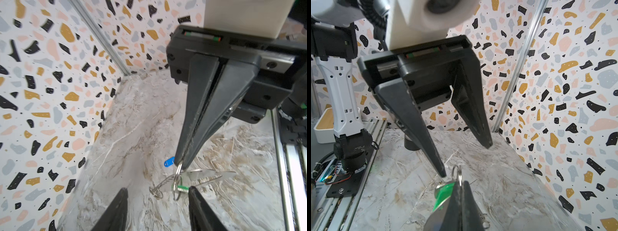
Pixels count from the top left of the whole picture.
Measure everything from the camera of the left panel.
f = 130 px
gap fingertips the blue tag @ (169, 161) (centimetres) ... 38
